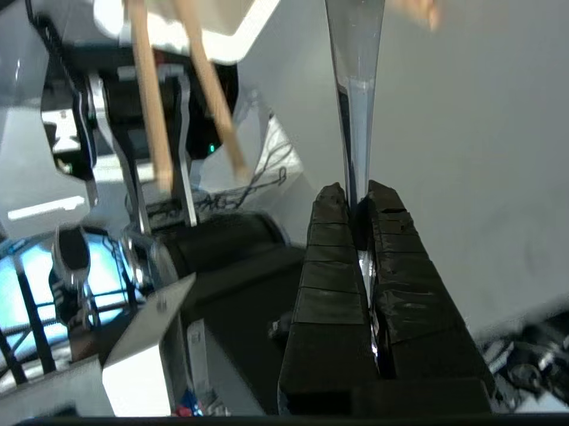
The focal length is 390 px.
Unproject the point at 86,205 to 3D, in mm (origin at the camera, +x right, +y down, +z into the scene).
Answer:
(-422, -17, 866)

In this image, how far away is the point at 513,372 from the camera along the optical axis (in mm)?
508

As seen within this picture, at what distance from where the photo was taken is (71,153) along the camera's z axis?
2.528ft

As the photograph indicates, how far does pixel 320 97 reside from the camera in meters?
0.23

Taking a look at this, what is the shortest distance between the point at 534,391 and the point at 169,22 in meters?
0.60

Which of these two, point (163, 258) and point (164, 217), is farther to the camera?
point (164, 217)

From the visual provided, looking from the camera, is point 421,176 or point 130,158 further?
point 130,158

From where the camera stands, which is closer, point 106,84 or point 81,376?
point 81,376

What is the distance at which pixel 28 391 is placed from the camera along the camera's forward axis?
338 mm

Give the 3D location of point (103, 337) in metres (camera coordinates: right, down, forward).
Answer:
(-0.171, 0.119, 0.380)

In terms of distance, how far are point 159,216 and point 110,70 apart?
32.0cm

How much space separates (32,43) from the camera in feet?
1.72

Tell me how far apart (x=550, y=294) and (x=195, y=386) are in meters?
0.42

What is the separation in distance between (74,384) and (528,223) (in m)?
0.38

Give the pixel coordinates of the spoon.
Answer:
[354,106]

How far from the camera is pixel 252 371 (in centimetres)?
35.7

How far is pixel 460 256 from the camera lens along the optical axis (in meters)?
0.16

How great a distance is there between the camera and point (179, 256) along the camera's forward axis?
1.637ft
